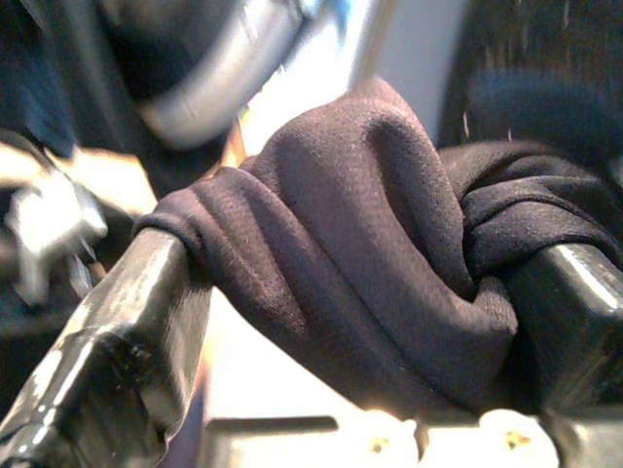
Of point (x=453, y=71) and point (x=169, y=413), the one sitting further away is point (x=453, y=71).
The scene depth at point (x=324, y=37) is 0.261 m.
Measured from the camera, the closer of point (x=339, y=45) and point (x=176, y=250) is point (x=176, y=250).
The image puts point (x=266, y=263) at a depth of 0.079 m.
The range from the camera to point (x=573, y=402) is 0.061 m.
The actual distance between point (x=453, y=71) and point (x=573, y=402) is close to 0.260 m.
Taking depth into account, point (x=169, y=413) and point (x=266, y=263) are 0.031 m apart.
